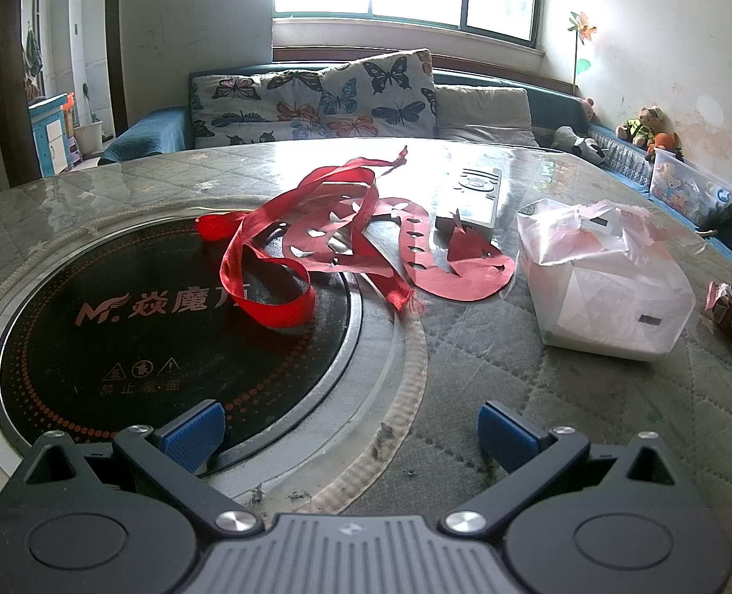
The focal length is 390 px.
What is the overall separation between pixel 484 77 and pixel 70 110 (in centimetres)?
328.5

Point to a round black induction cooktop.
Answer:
(129, 328)

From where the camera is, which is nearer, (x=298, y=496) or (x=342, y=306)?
(x=298, y=496)

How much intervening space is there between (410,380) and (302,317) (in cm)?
6.4

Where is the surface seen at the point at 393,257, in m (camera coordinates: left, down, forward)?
(-0.017, -0.025, 0.247)

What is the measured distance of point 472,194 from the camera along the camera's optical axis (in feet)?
1.027

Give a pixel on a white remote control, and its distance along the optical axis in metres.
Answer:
(477,196), 0.310 metres

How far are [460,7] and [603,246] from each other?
2.920m

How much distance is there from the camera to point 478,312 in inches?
8.12

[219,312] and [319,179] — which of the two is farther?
[319,179]

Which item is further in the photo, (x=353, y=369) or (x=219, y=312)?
(x=219, y=312)

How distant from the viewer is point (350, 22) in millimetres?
2068

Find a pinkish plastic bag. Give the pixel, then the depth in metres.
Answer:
[609,285], 0.161 metres

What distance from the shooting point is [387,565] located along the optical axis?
4.7 cm

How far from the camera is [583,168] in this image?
53.1 cm

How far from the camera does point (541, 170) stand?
47.5 cm

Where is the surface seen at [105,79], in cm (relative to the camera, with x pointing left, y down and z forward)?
(262.7, -228.3, 288.6)

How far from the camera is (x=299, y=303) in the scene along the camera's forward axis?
0.193 metres

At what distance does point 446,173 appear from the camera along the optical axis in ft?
1.308

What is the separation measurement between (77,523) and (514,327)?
20.0 centimetres
